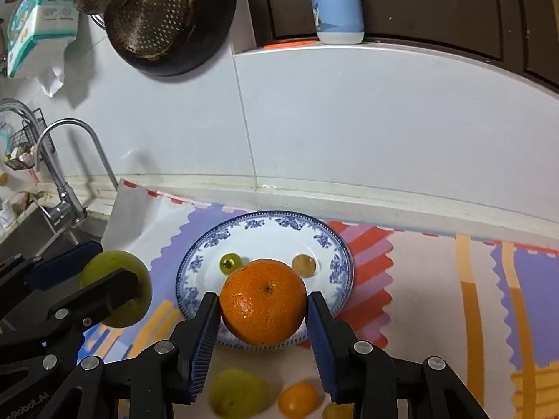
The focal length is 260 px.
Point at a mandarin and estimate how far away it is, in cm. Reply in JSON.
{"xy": [262, 297], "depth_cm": 10.5}
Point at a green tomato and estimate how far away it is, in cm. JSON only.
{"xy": [230, 261], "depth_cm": 31.0}
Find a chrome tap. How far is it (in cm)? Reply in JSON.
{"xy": [79, 212], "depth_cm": 54.1}
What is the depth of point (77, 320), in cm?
8.6
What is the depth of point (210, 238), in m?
0.369
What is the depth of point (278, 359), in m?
0.230
